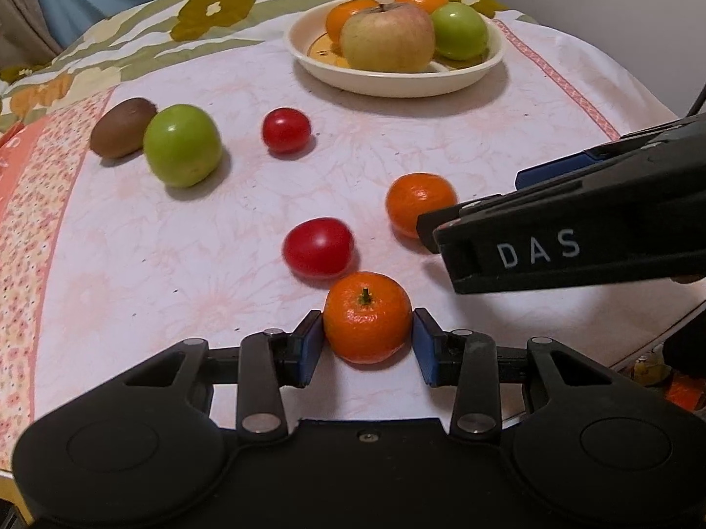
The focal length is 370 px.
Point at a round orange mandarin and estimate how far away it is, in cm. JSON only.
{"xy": [367, 317], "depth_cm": 13.4}
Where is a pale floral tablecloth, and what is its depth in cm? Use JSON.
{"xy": [180, 268], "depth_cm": 18.7}
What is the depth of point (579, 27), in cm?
78.9
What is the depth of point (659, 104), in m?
0.21
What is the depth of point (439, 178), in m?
0.18
